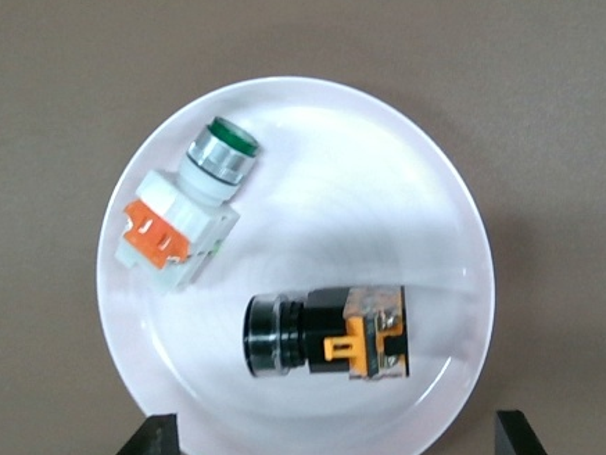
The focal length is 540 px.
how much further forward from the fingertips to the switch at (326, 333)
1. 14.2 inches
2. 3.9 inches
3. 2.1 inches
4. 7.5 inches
3
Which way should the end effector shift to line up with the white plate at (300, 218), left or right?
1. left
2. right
1
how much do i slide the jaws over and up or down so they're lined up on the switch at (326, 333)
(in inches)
left 0.3 inches, up 0.4 inches
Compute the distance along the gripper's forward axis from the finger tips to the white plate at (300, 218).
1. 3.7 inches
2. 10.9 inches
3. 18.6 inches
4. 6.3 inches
1
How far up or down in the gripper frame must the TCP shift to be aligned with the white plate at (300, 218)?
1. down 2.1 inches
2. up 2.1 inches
2
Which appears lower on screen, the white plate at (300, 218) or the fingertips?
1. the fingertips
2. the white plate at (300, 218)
1
